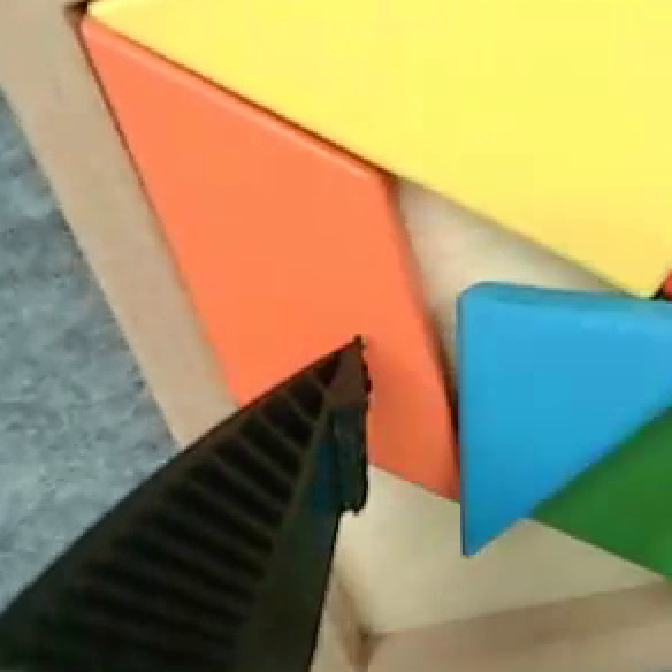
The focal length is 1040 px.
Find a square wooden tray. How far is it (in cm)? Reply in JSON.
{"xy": [431, 627], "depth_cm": 15.3}
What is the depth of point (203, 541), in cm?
9.4
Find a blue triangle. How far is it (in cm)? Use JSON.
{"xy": [564, 371], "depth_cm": 11.5}
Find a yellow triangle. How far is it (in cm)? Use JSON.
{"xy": [574, 44], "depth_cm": 10.5}
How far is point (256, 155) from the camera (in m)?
0.111
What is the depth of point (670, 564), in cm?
13.4
